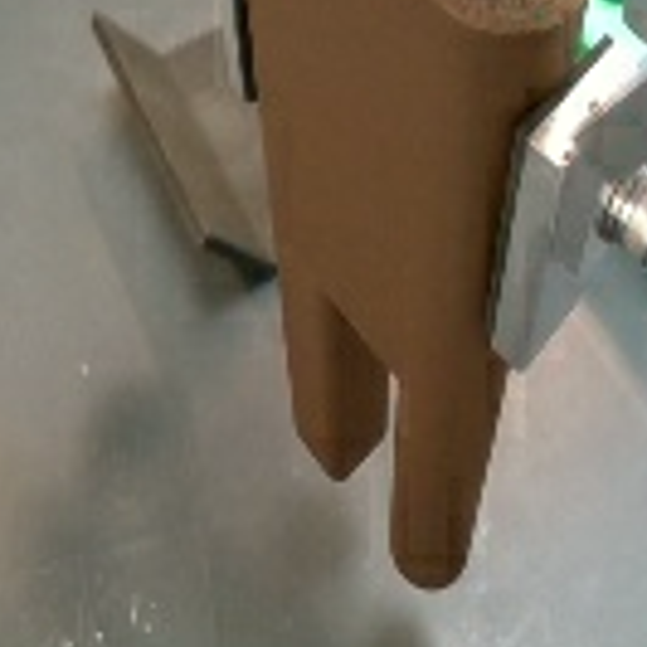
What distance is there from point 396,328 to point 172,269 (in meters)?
0.20

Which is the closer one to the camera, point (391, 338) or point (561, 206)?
point (561, 206)

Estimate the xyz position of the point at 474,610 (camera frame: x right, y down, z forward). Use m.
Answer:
(0.053, 0.075, 0.263)

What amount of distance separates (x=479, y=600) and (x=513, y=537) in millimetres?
23

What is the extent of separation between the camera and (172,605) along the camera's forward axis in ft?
0.88

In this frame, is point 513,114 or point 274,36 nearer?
point 513,114

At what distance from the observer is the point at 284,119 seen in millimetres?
150

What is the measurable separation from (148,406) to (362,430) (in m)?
0.12

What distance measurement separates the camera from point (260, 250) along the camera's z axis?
325 millimetres

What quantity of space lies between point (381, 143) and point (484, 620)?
17.4 centimetres

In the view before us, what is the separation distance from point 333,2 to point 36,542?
0.21m

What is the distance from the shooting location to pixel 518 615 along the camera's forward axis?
10.32 inches

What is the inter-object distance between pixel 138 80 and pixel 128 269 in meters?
0.06

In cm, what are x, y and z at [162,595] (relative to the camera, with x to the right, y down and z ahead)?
(-5.6, 7.2, 27.0)

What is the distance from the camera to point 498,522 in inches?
10.91

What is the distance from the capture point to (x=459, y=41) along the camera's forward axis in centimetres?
10.2

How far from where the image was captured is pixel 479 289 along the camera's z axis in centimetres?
13.2

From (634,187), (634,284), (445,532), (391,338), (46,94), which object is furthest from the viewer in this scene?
(46,94)

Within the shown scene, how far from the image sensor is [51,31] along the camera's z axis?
40.8cm

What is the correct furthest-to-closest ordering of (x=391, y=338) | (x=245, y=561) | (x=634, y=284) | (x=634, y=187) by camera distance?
1. (x=634, y=284)
2. (x=245, y=561)
3. (x=391, y=338)
4. (x=634, y=187)

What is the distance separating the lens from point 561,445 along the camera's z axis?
29.1 cm

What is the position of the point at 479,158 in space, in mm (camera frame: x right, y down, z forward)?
(23, -19, 113)

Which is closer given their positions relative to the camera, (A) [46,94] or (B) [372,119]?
(B) [372,119]
